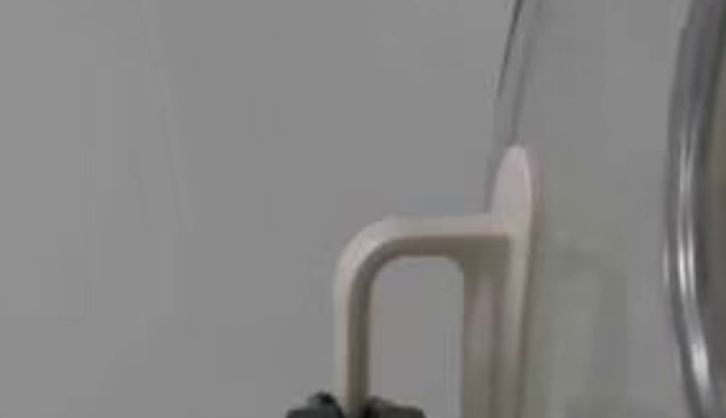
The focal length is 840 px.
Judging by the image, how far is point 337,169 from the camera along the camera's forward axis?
560 millimetres

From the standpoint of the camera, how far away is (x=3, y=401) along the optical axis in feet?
1.829

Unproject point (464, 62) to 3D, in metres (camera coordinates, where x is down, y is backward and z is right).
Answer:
(-0.095, -0.558, 0.065)

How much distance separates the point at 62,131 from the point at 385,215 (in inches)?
8.81

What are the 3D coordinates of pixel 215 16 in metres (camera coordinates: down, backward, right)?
(-0.126, -0.551, -0.098)

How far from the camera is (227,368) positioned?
1.850 ft

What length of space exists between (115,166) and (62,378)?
5.88 inches

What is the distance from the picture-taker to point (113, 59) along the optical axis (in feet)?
1.805

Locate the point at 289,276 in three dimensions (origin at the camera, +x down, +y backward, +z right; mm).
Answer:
(45, -563, -51)

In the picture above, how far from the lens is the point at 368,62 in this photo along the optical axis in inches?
21.91

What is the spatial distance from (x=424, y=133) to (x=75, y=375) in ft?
0.942

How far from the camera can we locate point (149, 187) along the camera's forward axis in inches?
21.88

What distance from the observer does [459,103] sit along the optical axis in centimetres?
56.0

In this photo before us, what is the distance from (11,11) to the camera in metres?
0.546

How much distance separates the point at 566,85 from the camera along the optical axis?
1.856 feet
